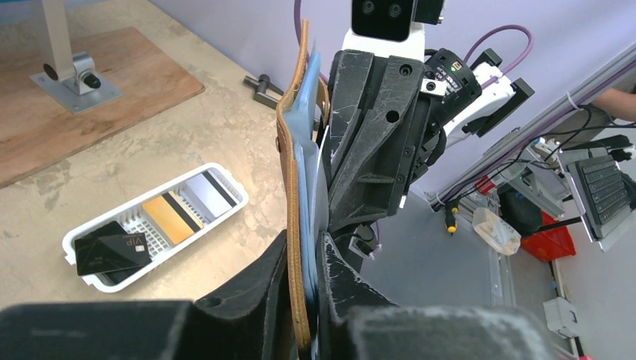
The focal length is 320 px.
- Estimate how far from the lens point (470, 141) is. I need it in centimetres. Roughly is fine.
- 83 cm
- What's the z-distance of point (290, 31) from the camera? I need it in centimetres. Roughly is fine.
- 78 cm
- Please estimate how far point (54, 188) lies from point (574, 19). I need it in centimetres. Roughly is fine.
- 94 cm
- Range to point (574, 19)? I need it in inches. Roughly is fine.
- 24 in
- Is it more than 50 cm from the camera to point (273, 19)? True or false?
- true
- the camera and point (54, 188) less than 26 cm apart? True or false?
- false
